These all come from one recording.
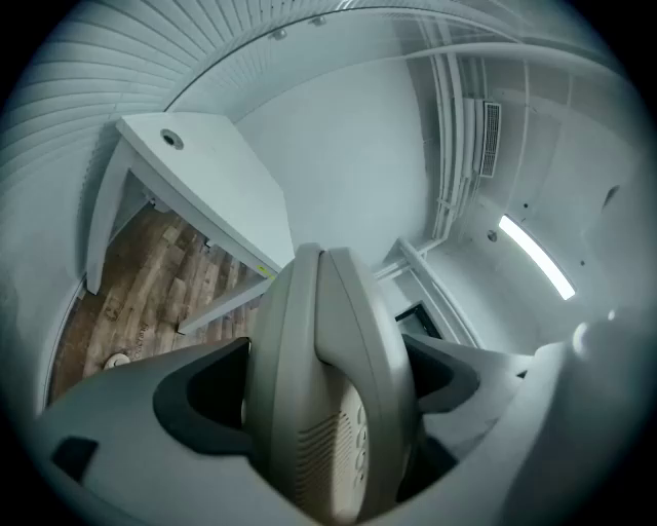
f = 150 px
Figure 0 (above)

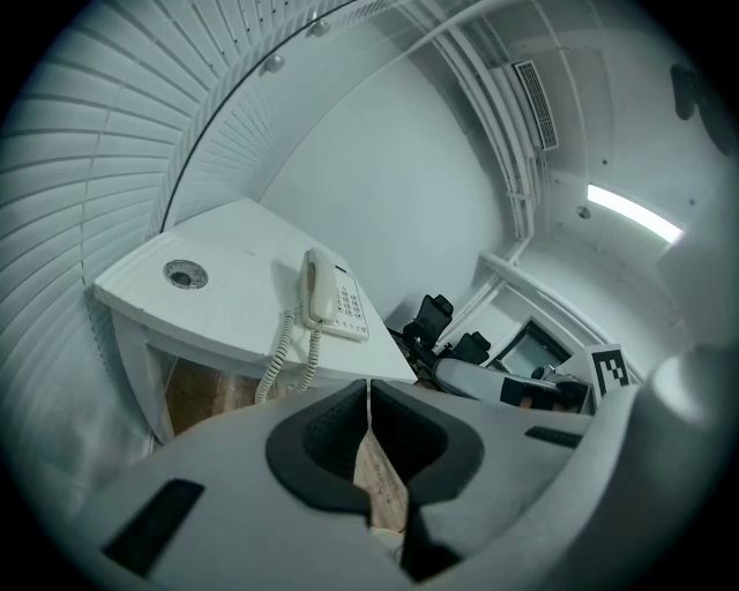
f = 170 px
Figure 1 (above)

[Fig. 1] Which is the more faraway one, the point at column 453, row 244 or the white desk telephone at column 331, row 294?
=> the point at column 453, row 244
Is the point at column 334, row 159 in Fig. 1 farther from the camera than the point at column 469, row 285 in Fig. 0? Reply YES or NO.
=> NO
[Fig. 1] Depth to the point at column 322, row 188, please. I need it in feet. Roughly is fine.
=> about 4 ft
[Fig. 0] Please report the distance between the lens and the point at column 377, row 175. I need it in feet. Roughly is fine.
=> about 6 ft
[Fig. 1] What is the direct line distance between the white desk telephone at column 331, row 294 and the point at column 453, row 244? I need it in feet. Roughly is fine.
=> about 7 ft
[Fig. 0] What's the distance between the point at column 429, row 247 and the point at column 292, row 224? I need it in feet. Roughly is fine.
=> about 8 ft
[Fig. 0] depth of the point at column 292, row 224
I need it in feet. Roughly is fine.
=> about 6 ft
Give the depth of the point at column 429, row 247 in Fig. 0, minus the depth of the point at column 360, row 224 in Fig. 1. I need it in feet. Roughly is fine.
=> 3 ft
